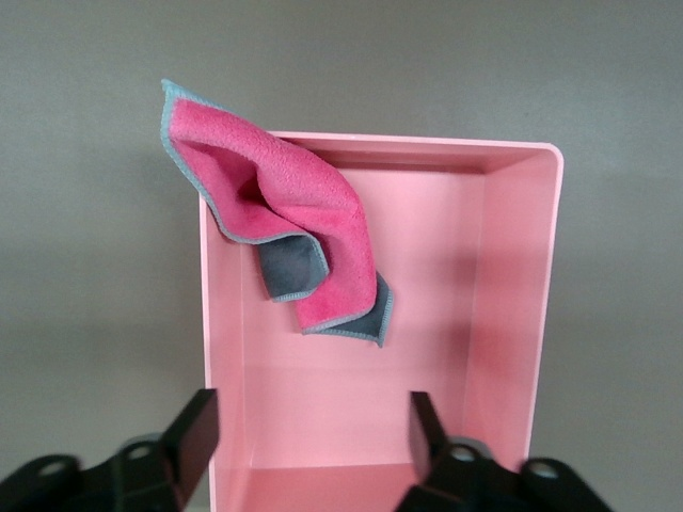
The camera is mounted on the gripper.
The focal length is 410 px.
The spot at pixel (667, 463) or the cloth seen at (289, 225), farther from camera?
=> The spot at pixel (667, 463)
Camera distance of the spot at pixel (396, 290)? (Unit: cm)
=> 39.1 cm
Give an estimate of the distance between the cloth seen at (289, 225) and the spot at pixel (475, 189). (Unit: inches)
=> 7.1 in
